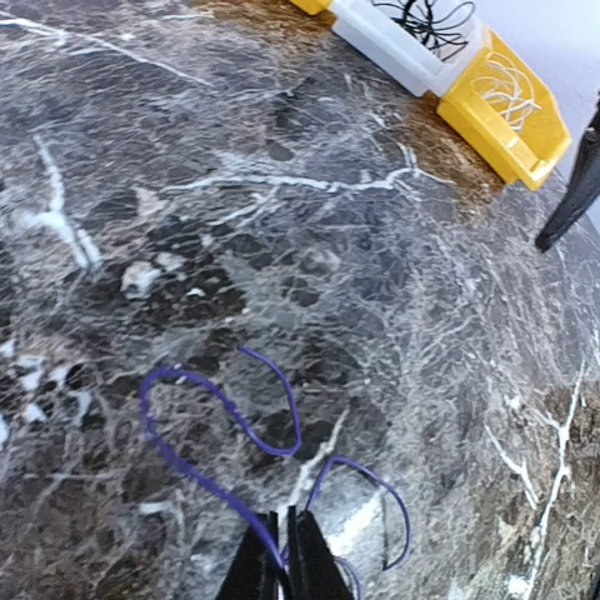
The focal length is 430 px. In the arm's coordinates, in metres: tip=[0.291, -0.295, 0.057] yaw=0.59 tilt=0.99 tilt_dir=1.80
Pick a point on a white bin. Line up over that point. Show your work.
White bin: pixel (365, 25)
Going straight down, the gripper lands at: (215, 522)
Gap right in the picture ≈ 0.092 m
Gap up in the picture ≈ 0.342 m
Picture right, in the arm's axes = (cos(yaw), sin(yaw)) = (cos(0.59), sin(0.59)) = (0.831, 0.556)
Picture up, in the arm's axes = (-sin(yaw), cos(yaw)) = (-0.556, 0.831)
Move = gap right × picture right + gap up × picture up = 0.092 × (0.831, 0.556) + 0.342 × (-0.556, 0.831) = (-0.114, 0.335) m
Target = tip + move = (0.291, -0.295) + (-0.114, 0.335) = (0.177, 0.040) m
Distance to move = √((-0.114)² + 0.335²) = 0.354 m
Lined up already (within 0.02 m)? 0.354 ≥ 0.02, so no
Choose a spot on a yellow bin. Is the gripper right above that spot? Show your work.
Yellow bin: pixel (526, 155)
Going straight down, the gripper lands at: (215, 522)
Gap right in the picture ≈ 0.254 m
Gap up in the picture ≈ 0.266 m
Picture right, in the arm's axes = (cos(yaw), sin(yaw)) = (cos(0.59), sin(0.59)) = (0.831, 0.556)
Picture up, in the arm's axes = (-sin(yaw), cos(yaw)) = (-0.556, 0.831)
Move = gap right × picture right + gap up × picture up = 0.254 × (0.831, 0.556) + 0.266 × (-0.556, 0.831) = (0.063, 0.362) m
Target = tip + move = (0.291, -0.295) + (0.063, 0.362) = (0.354, 0.067) m
Distance to move = √(0.063² + 0.362²) = 0.367 m
Lined up (within 0.02 m)? 0.367 ≥ 0.02, so no
